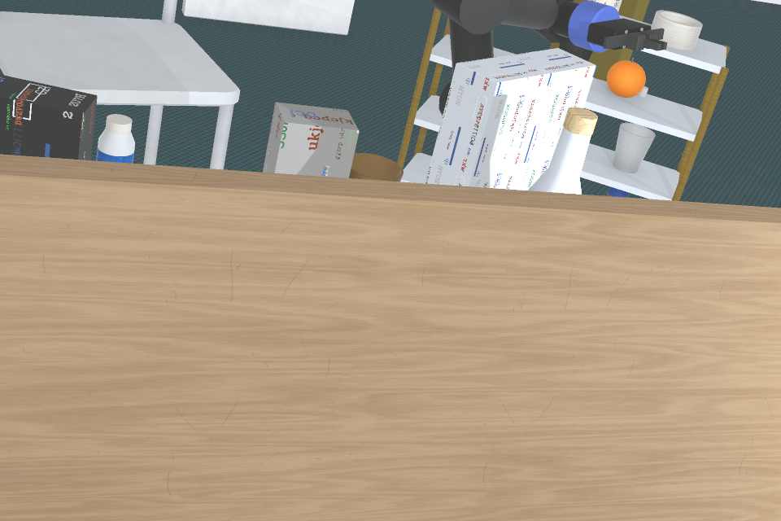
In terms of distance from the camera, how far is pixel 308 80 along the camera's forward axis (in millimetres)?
3733

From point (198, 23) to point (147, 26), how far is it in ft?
5.228

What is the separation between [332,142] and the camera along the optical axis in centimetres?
128.0

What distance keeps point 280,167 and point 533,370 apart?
70.0 centimetres

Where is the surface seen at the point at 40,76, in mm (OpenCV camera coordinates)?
(-649, -340, 2072)

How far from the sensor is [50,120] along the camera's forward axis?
3.926ft

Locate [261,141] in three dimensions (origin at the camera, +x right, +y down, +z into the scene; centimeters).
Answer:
(-36.9, -34.1, 320.3)

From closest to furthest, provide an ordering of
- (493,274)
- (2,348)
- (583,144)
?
1. (2,348)
2. (493,274)
3. (583,144)

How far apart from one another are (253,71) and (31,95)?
2526 millimetres

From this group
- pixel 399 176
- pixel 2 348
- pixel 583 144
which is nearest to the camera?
pixel 2 348

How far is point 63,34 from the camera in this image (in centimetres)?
229.0

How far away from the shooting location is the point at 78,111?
1197mm

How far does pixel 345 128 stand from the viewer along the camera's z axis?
1278 millimetres

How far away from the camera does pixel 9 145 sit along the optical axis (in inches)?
47.70

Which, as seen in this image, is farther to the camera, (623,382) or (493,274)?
(623,382)

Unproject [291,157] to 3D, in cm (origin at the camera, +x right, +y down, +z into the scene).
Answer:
(-11.3, -11.7, 127.7)

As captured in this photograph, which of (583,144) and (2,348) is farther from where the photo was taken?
(583,144)

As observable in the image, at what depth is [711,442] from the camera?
0.711m

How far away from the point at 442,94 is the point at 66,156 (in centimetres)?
49.3

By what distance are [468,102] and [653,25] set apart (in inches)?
46.72

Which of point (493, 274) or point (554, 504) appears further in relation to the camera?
point (554, 504)

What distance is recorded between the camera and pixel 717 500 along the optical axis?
2.439ft

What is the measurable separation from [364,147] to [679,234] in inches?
108.07
